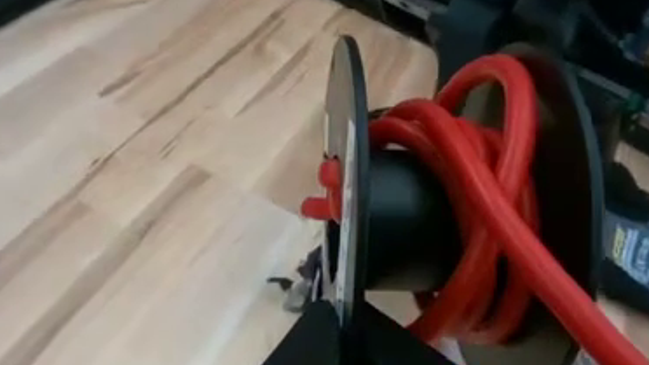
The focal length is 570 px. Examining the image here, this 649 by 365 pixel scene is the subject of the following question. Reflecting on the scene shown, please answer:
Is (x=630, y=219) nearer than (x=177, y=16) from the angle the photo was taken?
Yes

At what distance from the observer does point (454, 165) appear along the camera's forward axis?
0.382 ft

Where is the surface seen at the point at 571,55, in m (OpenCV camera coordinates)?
(0.093, -0.048, 0.227)

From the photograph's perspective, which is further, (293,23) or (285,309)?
(293,23)

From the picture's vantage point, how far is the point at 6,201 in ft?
1.02

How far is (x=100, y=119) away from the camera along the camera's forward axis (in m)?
0.38

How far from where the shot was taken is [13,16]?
419 mm

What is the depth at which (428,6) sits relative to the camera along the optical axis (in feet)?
0.88

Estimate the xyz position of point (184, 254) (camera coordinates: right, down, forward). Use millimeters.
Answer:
(-83, 42, 324)

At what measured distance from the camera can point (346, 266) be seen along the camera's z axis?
99 mm

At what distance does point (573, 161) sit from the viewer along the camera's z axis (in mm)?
115

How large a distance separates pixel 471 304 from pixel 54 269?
0.822ft

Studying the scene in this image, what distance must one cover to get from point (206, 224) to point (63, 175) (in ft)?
0.31

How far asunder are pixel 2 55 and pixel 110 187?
5.71 inches

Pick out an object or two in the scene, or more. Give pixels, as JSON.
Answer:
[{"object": "red cord", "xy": [506, 243]}]

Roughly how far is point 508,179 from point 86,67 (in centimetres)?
37.2

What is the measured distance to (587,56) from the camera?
0.736 feet

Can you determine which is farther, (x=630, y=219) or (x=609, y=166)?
(x=609, y=166)
